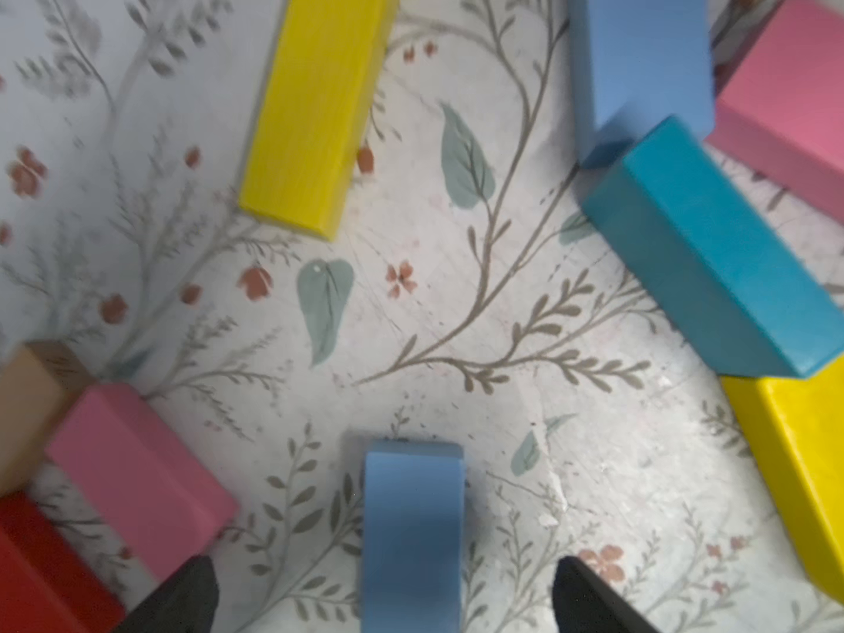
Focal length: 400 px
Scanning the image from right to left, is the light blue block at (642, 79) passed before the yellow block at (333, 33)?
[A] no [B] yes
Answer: B
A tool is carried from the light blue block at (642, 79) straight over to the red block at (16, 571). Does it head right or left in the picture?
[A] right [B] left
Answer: B
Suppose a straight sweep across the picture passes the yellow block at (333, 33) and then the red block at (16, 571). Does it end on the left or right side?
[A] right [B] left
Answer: B
